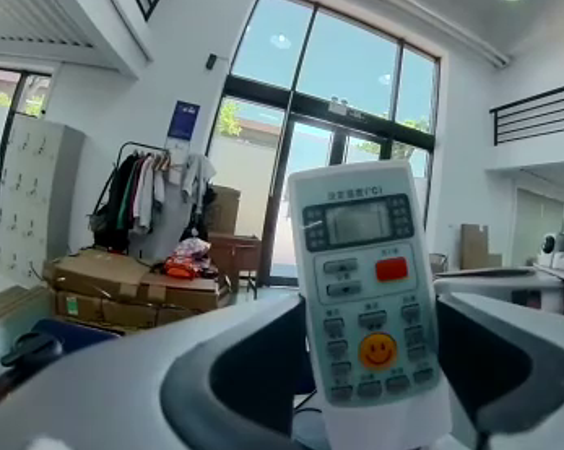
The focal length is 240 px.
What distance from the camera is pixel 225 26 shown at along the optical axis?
2655mm

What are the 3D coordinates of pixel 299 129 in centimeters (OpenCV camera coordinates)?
(19.7, -128.8, 319.6)

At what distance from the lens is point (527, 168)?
259.3 centimetres

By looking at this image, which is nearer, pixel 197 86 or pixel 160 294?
pixel 160 294

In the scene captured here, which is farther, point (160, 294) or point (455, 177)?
point (455, 177)

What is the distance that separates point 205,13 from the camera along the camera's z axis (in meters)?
2.596

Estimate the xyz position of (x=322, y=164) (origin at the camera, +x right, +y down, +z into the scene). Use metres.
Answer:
(0.535, -0.821, 3.298)

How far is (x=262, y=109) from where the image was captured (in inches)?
122.58

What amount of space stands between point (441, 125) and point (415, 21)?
1.947 meters

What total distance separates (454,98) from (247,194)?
368.5 cm

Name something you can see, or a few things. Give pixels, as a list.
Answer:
- remote control (364, 299)

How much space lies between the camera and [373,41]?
10.196 feet

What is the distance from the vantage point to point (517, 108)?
2565 mm

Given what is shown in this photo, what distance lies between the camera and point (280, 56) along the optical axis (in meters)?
3.019

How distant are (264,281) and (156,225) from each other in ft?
4.803

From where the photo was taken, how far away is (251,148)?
3167mm

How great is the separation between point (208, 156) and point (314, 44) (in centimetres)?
221.7
